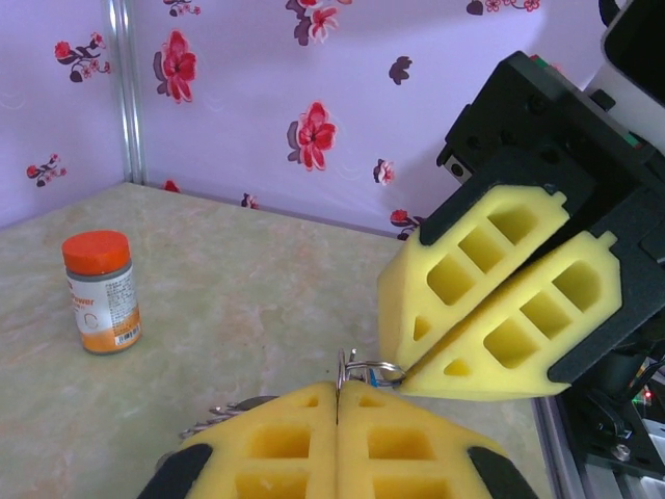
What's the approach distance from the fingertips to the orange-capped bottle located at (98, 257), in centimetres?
22.2 centimeters

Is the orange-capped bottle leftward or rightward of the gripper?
left

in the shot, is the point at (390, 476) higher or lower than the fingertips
lower

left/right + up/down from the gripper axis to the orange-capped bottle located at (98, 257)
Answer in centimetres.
left by 20.3 centimeters, then down by 10.0 centimeters

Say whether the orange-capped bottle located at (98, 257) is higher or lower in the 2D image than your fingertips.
higher

